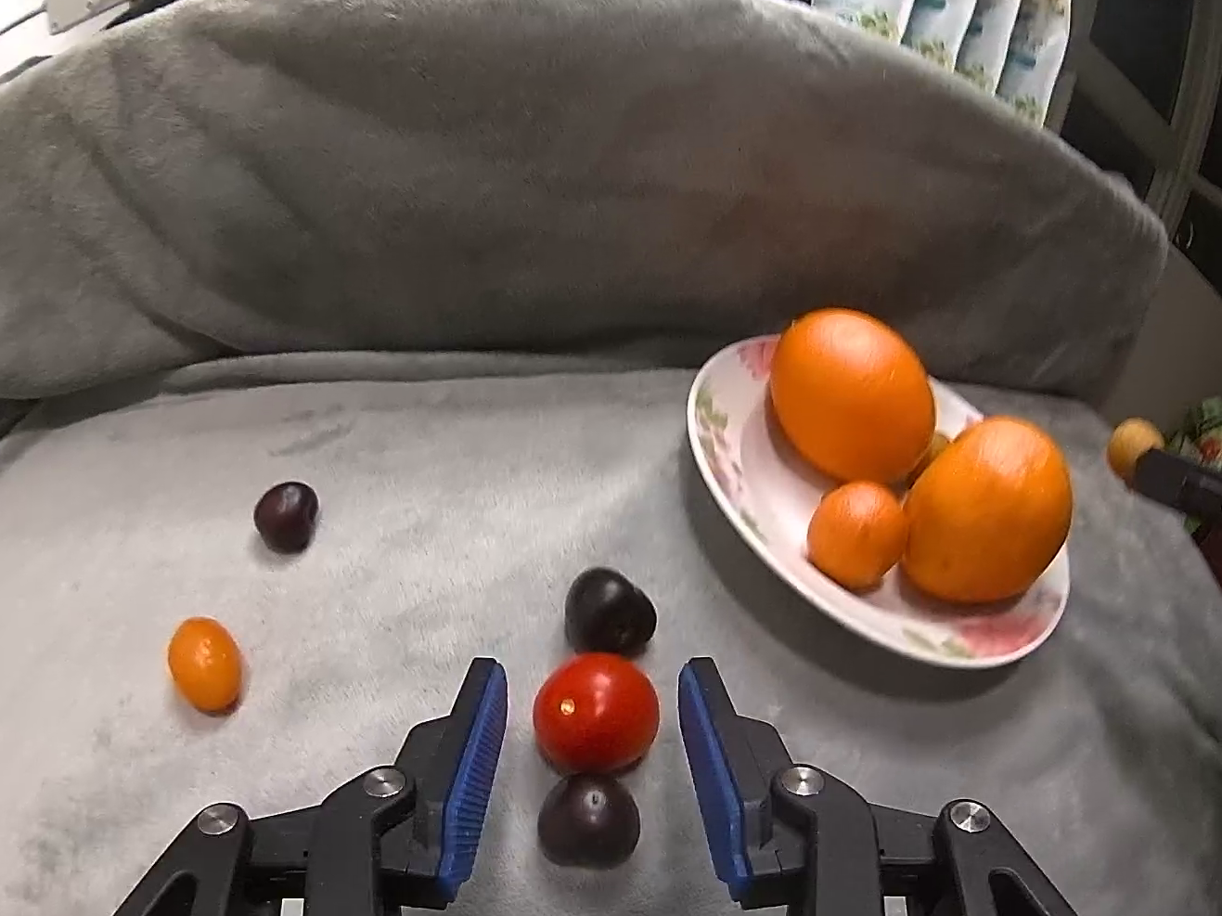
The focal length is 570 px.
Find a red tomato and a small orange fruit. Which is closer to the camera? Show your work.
Red tomato: at (596, 716), depth: about 12.8 cm
Small orange fruit: at (859, 527), depth: about 17.2 cm
Compare the depths: 12.8 < 17.2
Closer to the camera: red tomato
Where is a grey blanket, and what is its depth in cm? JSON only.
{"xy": [359, 632], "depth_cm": 16.3}
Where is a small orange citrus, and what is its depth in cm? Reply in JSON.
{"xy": [987, 510], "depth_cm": 14.9}
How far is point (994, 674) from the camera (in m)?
0.174
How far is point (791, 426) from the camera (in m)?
0.220
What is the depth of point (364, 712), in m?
0.147
